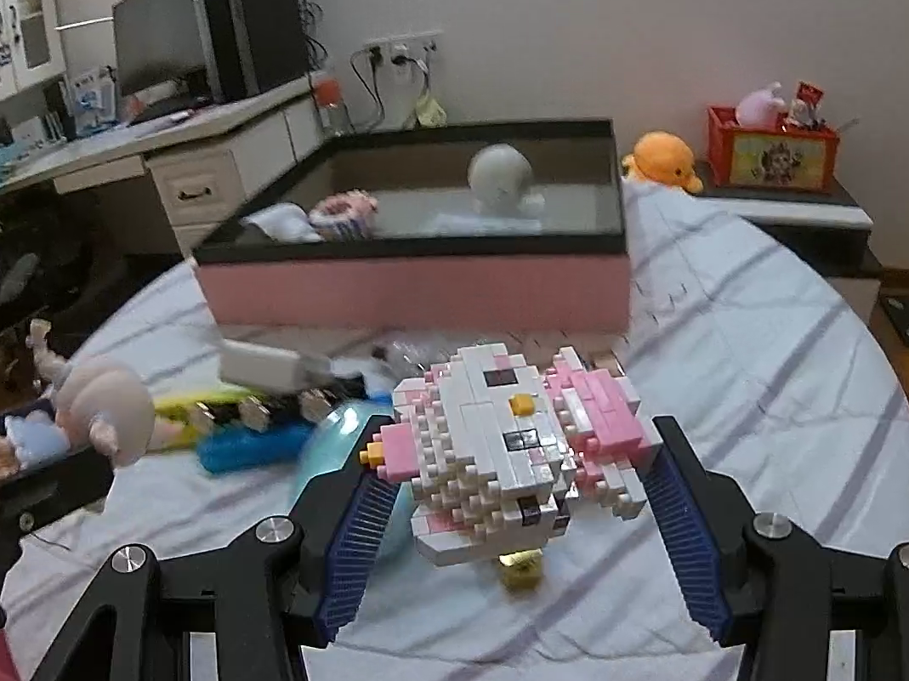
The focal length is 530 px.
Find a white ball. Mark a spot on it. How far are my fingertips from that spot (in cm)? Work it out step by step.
Where the fingertips would meet: pixel (522, 440), depth ≈ 12.9 cm
White ball: pixel (500, 172), depth ≈ 34.5 cm
Forward = object depth - fingertip depth = 34.5 - 12.9 = 21.6 cm
Right of the fingertips ≈ -1.3 cm
Down from the fingertips ≈ -11.9 cm
Distance = sqrt(forward^2 + right^2 + down^2) = sqrt(21.6^2 + (-1.3)^2 + (-11.9)^2) = 24.7 cm
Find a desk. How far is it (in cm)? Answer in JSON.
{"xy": [190, 164], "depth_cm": 104.8}
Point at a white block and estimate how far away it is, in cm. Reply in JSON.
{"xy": [264, 363], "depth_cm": 23.4}
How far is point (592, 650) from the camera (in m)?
0.139
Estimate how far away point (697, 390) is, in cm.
23.6
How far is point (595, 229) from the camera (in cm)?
38.3
